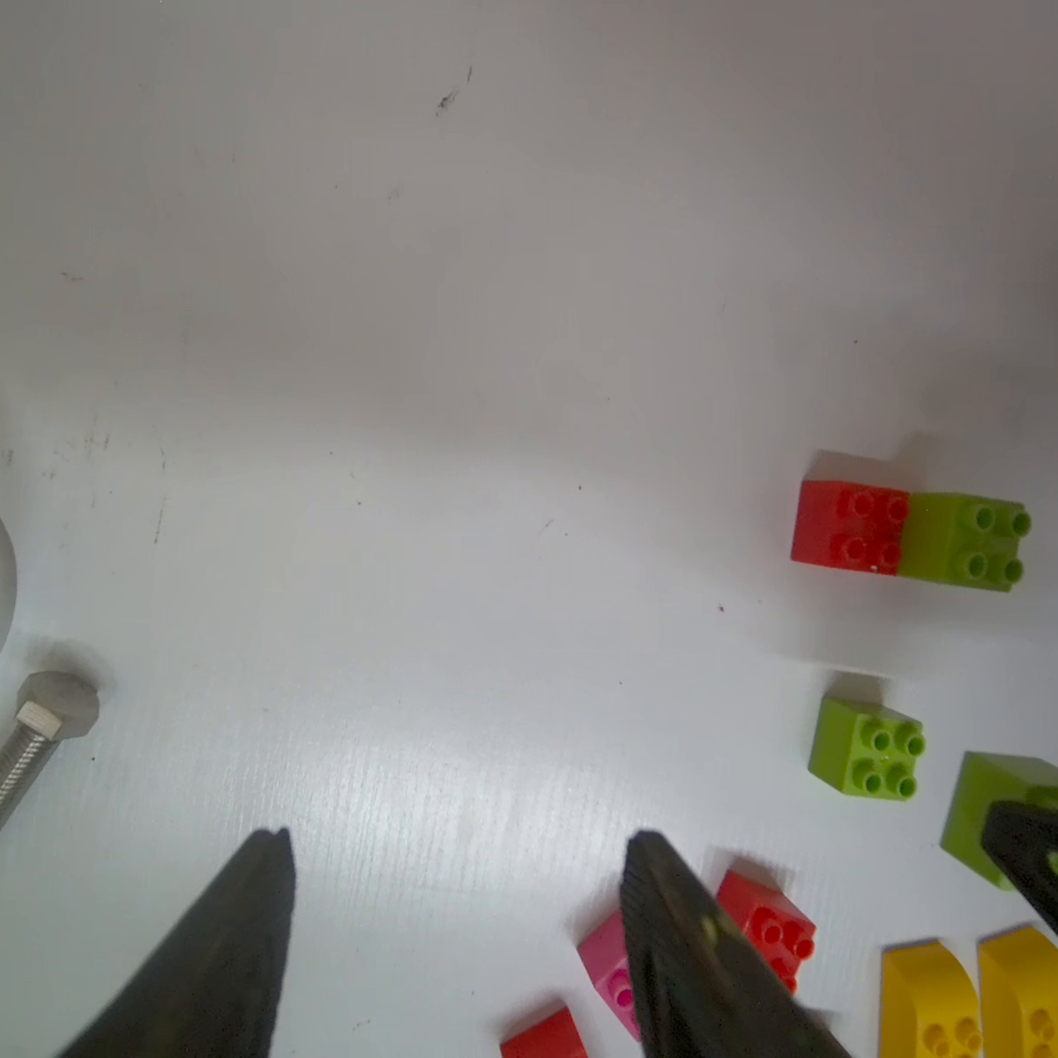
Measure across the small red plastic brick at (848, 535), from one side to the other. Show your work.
Physical span ≈ 3.1 cm
Edges: (843, 568), (857, 484)
Span in the image = √((857 - 843)² + (568 - 484)²) = 85 px
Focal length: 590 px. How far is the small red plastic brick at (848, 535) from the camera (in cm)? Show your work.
Depth = focal length · physical span / span in the image = 590 · 3.1 / 85 = 21.5 cm
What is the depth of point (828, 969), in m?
0.265
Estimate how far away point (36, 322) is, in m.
0.195
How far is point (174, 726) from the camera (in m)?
0.210
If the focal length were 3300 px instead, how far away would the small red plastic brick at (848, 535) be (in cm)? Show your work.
Depth = focal length · physical span / span in the image = 3300 · 3.1 / 85 = 120.4 cm
